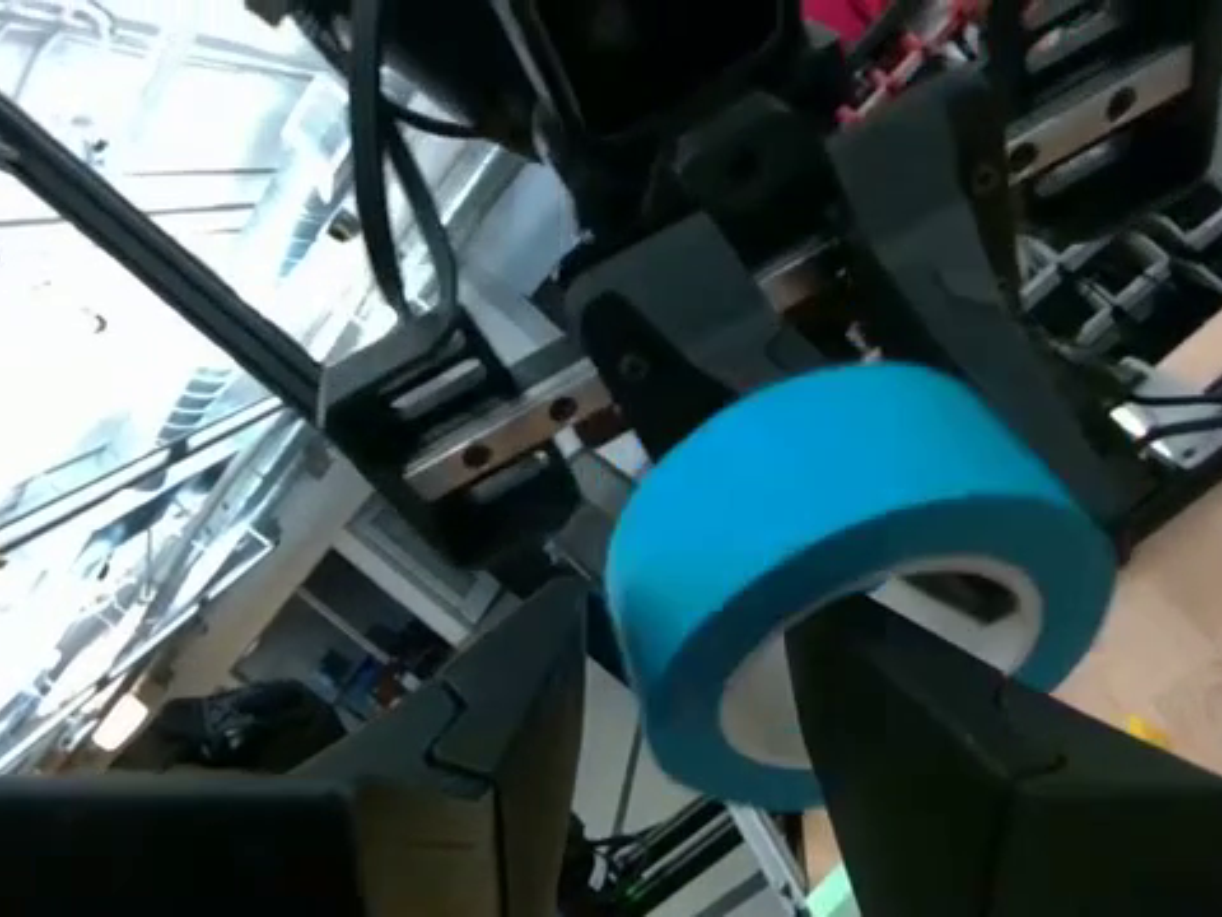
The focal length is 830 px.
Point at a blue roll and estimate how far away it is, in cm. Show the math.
Position in the image: (851, 482)
Endpoints: (631, 675), (1046, 469)
Size in pixels = √((1046 - 631)² + (675 - 469)²) = 463 px
Physical size ≈ 5.5 cm
Distance = focal length × physical size / size in pixels = 830 × 5.5 / 463 = 9.9 cm
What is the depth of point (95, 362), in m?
3.713
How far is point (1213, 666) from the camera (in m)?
0.466
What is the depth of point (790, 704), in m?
0.117
